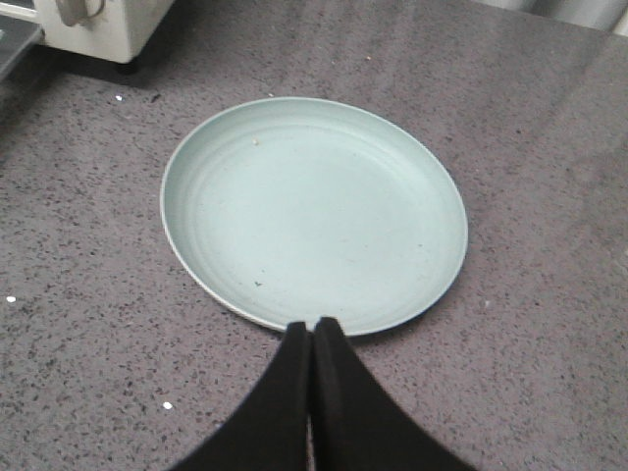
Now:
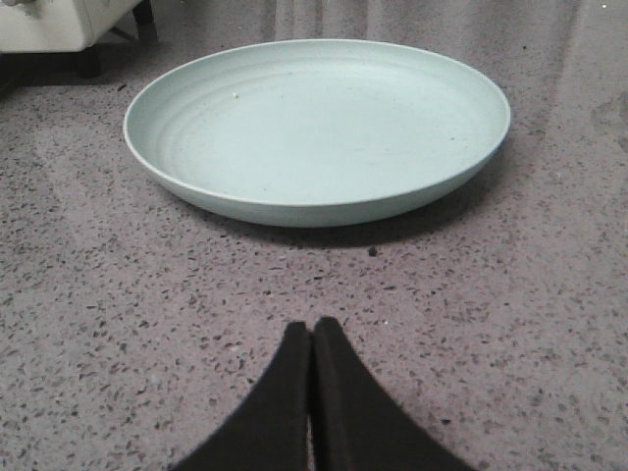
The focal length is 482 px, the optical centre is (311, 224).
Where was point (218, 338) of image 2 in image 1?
[208, 413]
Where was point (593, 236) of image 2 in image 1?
[486, 374]
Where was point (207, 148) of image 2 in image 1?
[223, 209]
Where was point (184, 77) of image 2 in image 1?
[215, 125]
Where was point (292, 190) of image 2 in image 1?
[283, 277]
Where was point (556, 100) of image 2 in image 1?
[517, 213]
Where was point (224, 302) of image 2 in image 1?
[216, 381]
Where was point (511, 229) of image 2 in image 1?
[433, 354]
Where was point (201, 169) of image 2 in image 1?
[216, 235]
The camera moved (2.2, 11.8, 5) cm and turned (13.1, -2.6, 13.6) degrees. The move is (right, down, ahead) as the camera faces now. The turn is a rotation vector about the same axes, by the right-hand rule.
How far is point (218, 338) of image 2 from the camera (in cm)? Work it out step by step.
Match in image 1: (208, 413)
Lens distortion: small
With the camera's turn undone = (208, 413) rotated by (-13.1, 2.6, -13.6) degrees = (286, 572)
Disparity in y = 572 - 338 = 234 px
Pixels from centre = 572 - 224 = 348 px
Depth = (focal length * move down - pixels from centre * move ahead) / disparity = (482 * 11.8 - 348 * 5) / 234 = (5687.6 - 1740) / 234 = 3947.6 / 234 = 16.9 cm
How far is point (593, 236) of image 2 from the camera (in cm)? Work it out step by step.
Match in image 1: (486, 374)
Lens distortion: small
With the camera's turn undone = (486, 374) rotated by (-13.1, 2.6, -13.6) degrees = (577, 454)
Disparity in y = 454 - 236 = 218 px
Pixels from centre = 454 - 224 = 230 px
Depth = (focal length * move down - pixels from centre * move ahead) / disparity = (482 * 11.8 - 230 * 5) / 218 = (5687.6 - 1150) / 218 = 4537.6 / 218 = 20.8 cm
